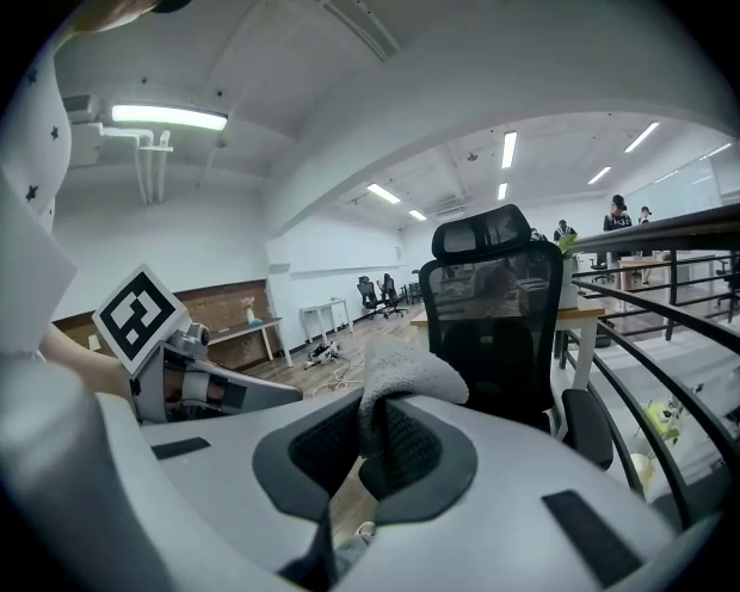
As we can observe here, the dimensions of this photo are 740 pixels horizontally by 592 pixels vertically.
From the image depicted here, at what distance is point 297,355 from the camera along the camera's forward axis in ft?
9.47

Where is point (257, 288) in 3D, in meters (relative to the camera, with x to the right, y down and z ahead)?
(-1.937, -0.142, 2.815)

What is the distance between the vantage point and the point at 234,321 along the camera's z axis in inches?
96.87

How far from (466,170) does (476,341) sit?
4.89m

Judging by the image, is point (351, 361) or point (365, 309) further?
point (365, 309)

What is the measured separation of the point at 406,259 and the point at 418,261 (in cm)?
46.3

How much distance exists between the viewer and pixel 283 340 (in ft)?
7.96

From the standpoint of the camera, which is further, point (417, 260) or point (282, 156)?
point (417, 260)

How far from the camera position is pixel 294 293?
3277mm

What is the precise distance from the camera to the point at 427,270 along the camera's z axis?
72.2cm

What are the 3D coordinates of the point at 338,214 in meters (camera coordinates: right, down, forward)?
(-0.798, -2.063, 4.301)

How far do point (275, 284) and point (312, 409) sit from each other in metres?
3.33

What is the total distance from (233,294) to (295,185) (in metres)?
1.91

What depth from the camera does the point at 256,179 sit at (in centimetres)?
246.8

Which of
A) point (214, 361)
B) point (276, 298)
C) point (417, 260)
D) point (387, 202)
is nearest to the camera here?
point (214, 361)

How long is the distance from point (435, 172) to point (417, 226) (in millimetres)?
2442

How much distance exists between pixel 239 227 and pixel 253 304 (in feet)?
4.31

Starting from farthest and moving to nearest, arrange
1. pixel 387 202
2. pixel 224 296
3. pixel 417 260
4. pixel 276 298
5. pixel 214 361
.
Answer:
pixel 417 260 → pixel 387 202 → pixel 276 298 → pixel 224 296 → pixel 214 361

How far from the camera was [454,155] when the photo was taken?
305.8cm

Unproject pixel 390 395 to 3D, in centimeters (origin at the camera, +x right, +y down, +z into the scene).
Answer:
(1.1, 5.5, 9.1)

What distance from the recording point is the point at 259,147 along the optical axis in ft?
6.41

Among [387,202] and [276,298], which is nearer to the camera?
[276,298]

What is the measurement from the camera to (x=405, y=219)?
19.497 feet
